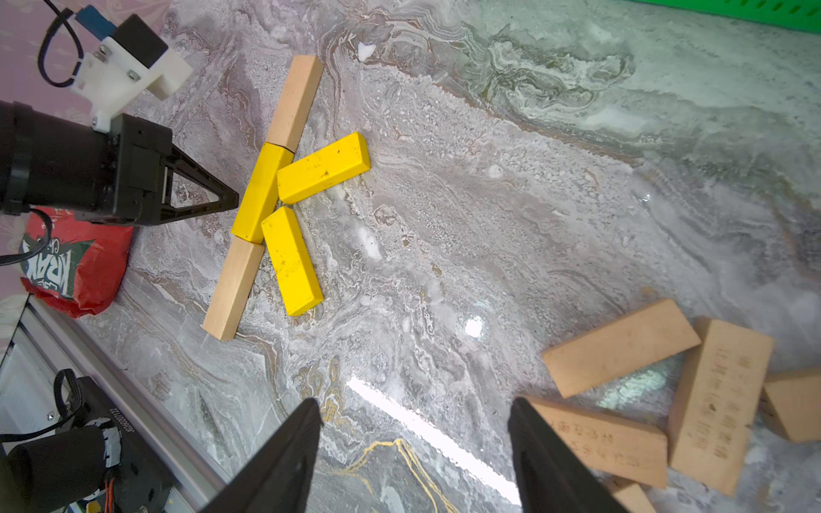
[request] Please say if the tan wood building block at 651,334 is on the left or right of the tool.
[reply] right
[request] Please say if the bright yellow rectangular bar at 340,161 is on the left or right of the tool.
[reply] left
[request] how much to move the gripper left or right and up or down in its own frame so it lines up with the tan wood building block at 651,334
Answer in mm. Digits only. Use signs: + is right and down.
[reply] 131, 20
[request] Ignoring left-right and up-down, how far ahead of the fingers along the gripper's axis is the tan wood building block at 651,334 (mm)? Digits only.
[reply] 61
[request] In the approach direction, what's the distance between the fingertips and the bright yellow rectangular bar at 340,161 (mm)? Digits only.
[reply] 193
